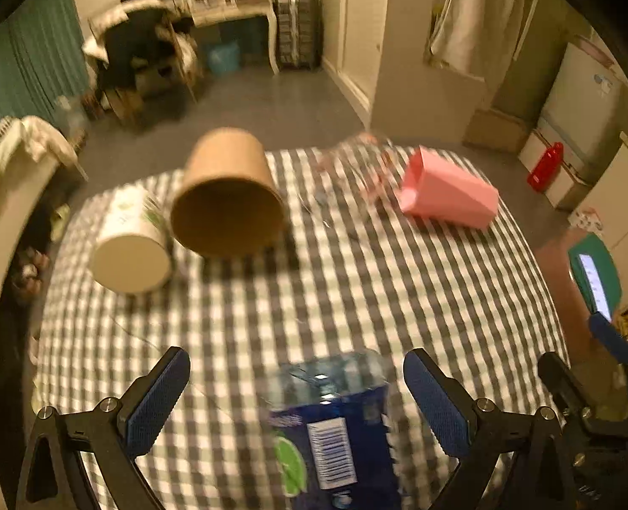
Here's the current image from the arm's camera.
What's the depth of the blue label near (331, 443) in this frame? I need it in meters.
0.093 m
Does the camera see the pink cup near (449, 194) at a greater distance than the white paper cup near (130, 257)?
yes
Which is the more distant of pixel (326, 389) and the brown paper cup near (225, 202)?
the brown paper cup near (225, 202)
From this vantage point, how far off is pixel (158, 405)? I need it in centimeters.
6.7 cm
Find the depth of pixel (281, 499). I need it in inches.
4.6 in
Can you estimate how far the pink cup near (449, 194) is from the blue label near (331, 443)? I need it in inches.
8.6 in
